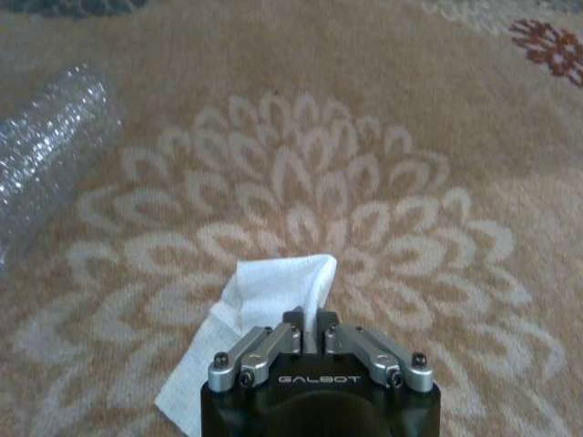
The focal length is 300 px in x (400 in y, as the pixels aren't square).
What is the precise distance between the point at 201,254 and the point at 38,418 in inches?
5.31

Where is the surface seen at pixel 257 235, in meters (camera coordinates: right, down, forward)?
(-0.035, 0.009, 0.283)

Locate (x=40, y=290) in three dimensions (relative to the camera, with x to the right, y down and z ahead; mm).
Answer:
(-202, 41, 234)

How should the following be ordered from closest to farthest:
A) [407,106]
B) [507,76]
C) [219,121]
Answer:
[219,121]
[407,106]
[507,76]

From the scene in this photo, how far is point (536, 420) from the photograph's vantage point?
22.9 cm

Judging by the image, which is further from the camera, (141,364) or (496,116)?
(496,116)

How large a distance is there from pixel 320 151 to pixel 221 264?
15.7cm

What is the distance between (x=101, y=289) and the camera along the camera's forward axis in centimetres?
24.0

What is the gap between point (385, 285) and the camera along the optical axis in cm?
27.2

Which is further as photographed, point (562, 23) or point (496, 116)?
point (562, 23)

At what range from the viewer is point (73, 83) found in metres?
0.28

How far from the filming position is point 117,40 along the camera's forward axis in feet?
1.35

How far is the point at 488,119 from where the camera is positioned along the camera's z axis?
424mm

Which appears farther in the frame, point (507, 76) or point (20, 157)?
point (507, 76)

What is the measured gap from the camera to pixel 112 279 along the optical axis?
24.5 centimetres

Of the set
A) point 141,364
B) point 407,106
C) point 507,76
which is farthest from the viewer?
point 507,76

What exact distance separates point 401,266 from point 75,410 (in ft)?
0.90

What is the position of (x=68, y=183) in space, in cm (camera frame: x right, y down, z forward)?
(-21.1, -2.8, 27.5)

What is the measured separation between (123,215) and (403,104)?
36.5cm

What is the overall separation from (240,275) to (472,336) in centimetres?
20.8

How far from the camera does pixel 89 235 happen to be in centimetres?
26.2

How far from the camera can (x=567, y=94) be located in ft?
1.60

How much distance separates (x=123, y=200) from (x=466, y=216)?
0.36m
